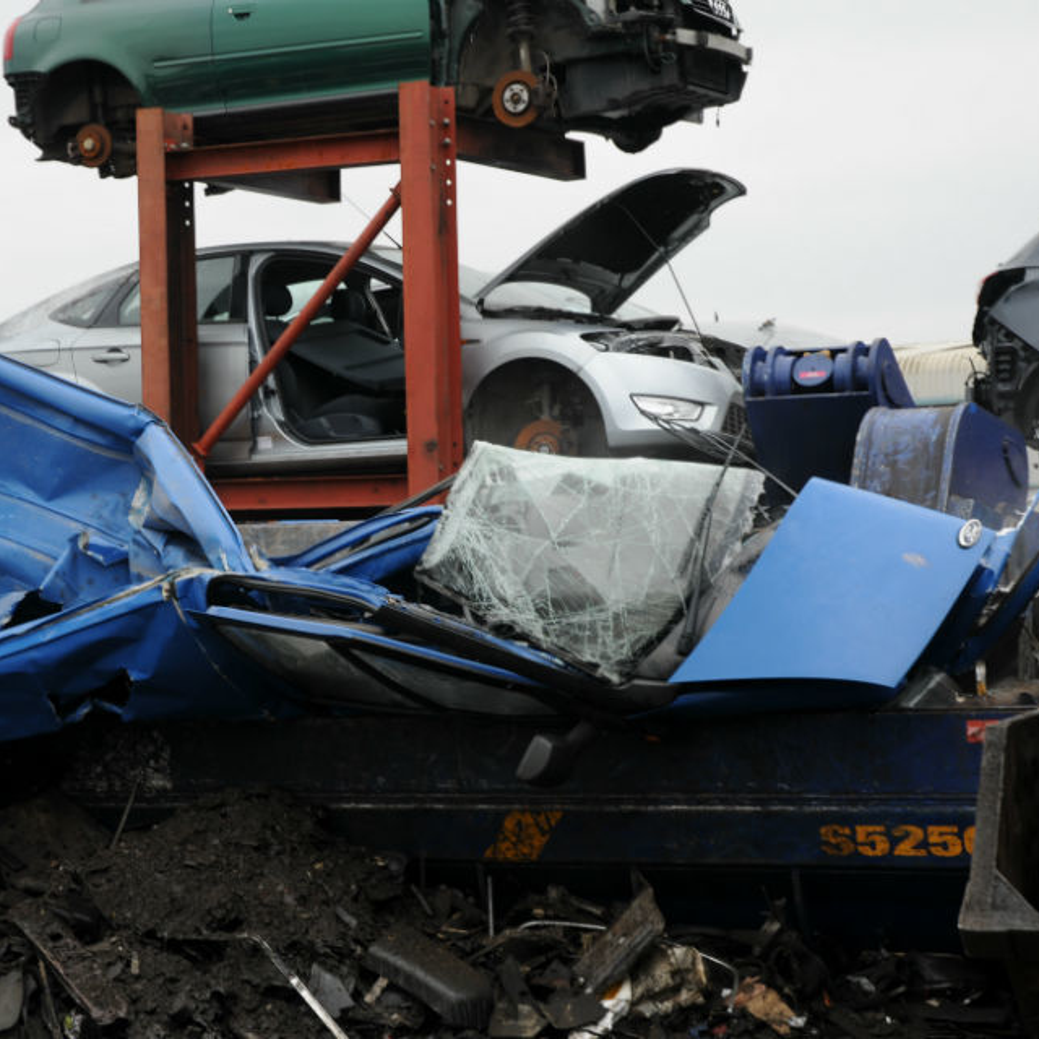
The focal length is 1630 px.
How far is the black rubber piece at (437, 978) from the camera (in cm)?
370.3
